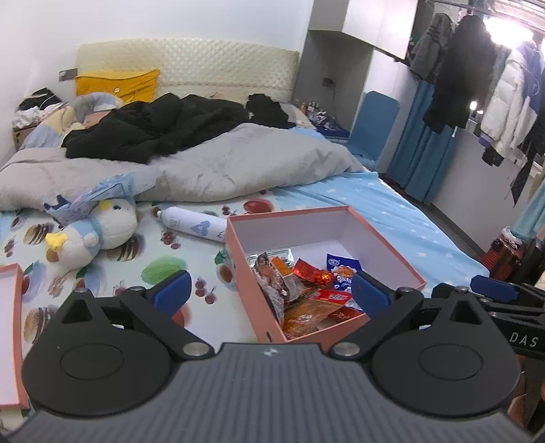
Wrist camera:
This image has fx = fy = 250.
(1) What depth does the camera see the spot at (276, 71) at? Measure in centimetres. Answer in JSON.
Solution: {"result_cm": 189.4}
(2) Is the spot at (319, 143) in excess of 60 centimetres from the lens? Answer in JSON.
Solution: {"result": true}
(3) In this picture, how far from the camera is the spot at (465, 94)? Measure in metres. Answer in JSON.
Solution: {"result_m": 1.101}
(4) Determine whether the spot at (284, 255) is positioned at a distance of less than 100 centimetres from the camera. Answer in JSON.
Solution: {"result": true}
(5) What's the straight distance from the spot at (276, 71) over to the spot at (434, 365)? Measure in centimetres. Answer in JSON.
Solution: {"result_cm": 221.7}
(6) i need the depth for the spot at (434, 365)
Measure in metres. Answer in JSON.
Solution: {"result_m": 0.046}
